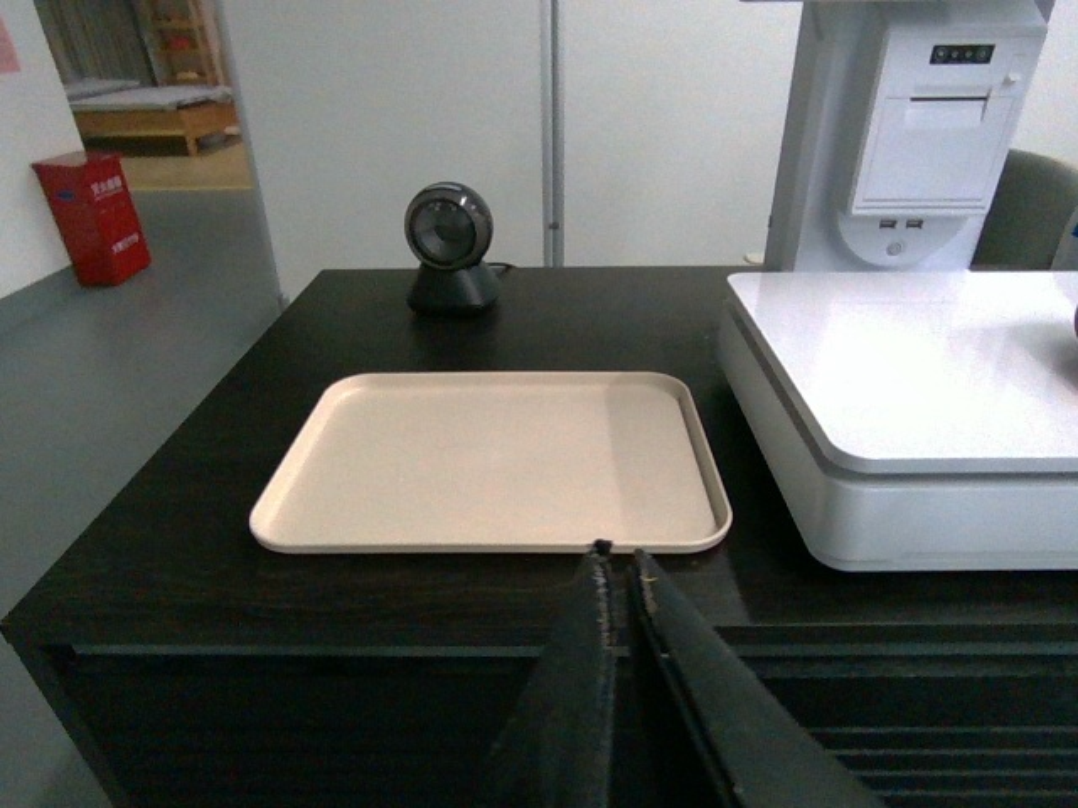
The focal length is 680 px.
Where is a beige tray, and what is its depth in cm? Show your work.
Position in the image: (406, 462)
Endpoints: (282, 462), (713, 462)
Apparent size = 713 - 282 = 431 px
Physical size ≈ 30.5 cm
Distance = focal length · physical size / apparent size = 680 · 30.5 / 431 = 48.1 cm
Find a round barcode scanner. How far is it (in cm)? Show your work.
Position in the image: (447, 219)
Endpoints: (448, 182), (454, 315)
Apparent size = √((454 - 448)² + (315 - 182)²) = 133 px
Physical size ≈ 13.7 cm
Distance = focal length · physical size / apparent size = 680 · 13.7 / 133 = 70.0 cm
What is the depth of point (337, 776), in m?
0.422
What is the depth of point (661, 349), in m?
0.656
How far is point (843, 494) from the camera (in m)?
0.354
